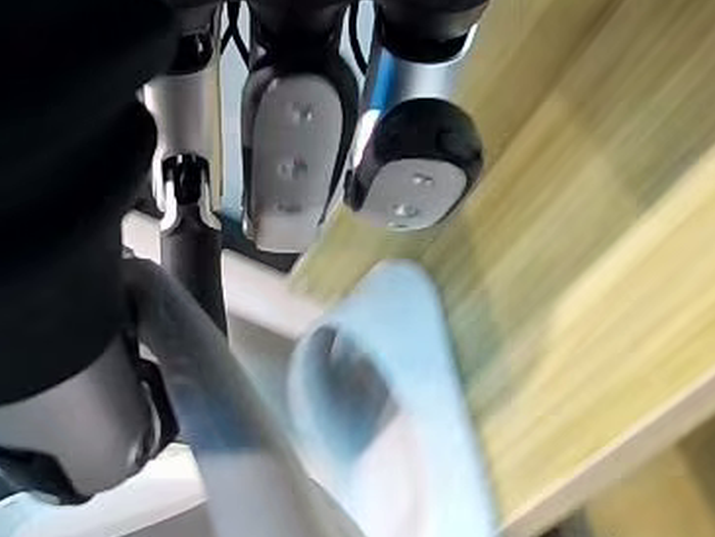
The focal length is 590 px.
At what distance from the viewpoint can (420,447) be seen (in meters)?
0.314

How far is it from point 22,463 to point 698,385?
0.701 ft

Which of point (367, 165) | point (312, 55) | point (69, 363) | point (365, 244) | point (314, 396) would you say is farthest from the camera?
point (365, 244)

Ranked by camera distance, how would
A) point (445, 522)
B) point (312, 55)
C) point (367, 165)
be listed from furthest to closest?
point (445, 522)
point (367, 165)
point (312, 55)

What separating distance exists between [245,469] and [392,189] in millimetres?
62

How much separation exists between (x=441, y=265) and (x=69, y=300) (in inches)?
13.42

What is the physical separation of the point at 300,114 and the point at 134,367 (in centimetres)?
4.9

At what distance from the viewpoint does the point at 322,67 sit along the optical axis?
0.305ft

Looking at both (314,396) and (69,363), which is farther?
(314,396)

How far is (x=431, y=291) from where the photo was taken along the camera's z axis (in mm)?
386

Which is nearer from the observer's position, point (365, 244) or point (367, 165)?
point (367, 165)

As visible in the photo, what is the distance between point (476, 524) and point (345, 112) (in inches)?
9.53

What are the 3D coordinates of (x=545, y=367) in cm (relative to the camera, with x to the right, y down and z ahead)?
(8.1, 4.3, 28.9)

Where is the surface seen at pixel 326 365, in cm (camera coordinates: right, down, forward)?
(-2.0, 5.9, 37.3)

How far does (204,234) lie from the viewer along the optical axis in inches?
4.86

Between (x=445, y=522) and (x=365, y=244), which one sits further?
(x=365, y=244)

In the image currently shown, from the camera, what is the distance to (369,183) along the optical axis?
0.115 metres

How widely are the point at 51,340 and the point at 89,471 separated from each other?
28 mm

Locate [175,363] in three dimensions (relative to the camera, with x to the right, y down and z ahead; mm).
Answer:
(-26, 14, 82)

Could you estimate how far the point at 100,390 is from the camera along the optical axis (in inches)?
2.84

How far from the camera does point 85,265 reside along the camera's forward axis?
0.058 metres

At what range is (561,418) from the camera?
0.275 meters

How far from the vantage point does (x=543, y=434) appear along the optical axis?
0.926 ft
